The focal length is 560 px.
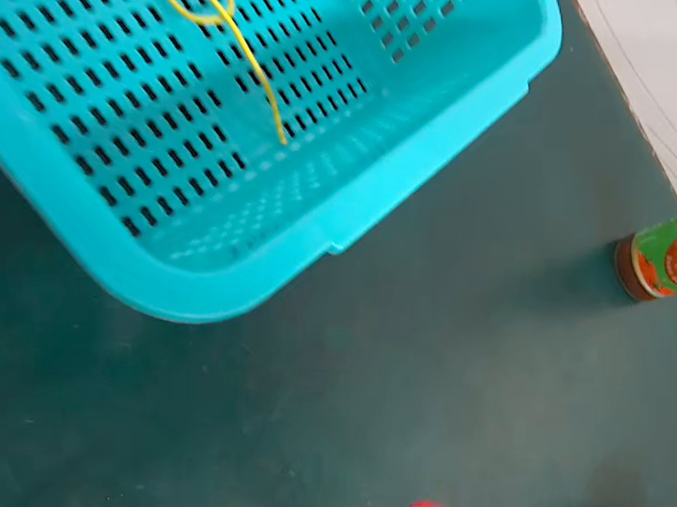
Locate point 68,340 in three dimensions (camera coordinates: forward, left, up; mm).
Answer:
(238, 107, -33)

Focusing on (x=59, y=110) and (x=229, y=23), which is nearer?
(x=59, y=110)

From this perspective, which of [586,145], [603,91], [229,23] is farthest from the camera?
[603,91]

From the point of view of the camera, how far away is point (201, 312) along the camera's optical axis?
16.0 cm

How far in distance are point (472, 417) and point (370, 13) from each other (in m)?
0.231

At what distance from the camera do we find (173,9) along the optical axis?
301mm

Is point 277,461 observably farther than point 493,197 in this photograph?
No

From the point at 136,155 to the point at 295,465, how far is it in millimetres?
152

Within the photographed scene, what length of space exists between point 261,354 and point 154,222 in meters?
0.074

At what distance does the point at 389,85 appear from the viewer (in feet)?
1.147

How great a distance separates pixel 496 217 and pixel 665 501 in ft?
0.776

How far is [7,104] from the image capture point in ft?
0.497

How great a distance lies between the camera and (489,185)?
15.10 inches

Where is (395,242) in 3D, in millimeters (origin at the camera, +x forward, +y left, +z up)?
(331, -35, 6)

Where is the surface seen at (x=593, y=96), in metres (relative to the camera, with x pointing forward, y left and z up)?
(0.477, -0.222, 0.127)

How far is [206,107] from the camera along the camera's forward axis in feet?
0.965

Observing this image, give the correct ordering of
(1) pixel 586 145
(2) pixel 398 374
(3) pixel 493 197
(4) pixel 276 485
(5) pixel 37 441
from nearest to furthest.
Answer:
1. (5) pixel 37 441
2. (4) pixel 276 485
3. (2) pixel 398 374
4. (3) pixel 493 197
5. (1) pixel 586 145

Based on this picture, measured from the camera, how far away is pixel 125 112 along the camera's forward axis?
274 mm

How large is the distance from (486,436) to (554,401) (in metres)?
0.066

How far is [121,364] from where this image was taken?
0.244 m

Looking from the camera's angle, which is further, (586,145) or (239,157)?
(586,145)

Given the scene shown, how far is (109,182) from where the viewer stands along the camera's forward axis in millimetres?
261

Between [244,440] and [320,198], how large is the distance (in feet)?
0.393
